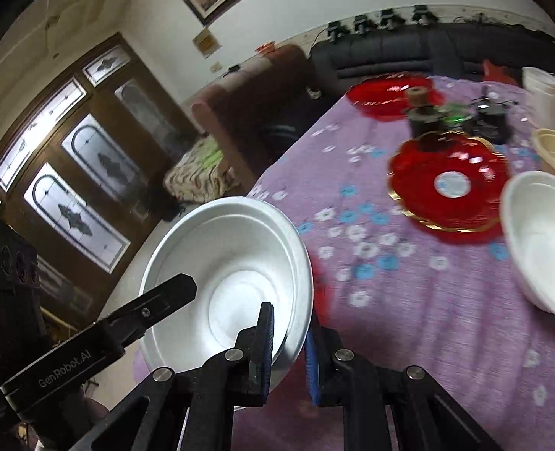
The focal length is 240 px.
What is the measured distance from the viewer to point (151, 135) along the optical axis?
8.388 ft

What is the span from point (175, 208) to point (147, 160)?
76.9 cm

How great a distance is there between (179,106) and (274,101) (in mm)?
2107

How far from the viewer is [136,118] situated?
2367 mm

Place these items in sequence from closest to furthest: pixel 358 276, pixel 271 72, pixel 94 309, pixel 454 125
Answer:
1. pixel 358 276
2. pixel 454 125
3. pixel 271 72
4. pixel 94 309

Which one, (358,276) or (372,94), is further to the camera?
(372,94)

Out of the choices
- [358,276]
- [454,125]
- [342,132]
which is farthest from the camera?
[342,132]

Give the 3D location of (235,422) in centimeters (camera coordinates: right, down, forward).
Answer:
(-4.5, 19.3, 17.0)

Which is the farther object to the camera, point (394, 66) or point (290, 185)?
point (394, 66)

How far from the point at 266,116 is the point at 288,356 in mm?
1478

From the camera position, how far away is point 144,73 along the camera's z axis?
225.9cm

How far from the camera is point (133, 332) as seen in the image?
9.5 centimetres

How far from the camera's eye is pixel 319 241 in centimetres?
28.0

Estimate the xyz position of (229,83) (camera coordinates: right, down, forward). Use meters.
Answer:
(-0.274, -0.816, 1.141)

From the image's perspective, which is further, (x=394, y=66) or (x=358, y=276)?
(x=394, y=66)

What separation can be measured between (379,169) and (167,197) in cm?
274.1

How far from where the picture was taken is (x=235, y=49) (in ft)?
5.66

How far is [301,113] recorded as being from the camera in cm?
127.3

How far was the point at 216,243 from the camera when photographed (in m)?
0.17

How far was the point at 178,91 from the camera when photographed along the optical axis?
2545mm

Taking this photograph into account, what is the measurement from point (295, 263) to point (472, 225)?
20.3cm

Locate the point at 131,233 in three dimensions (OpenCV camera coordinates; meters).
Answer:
(-1.837, 0.057, 2.546)

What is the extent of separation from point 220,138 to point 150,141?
75.39 inches
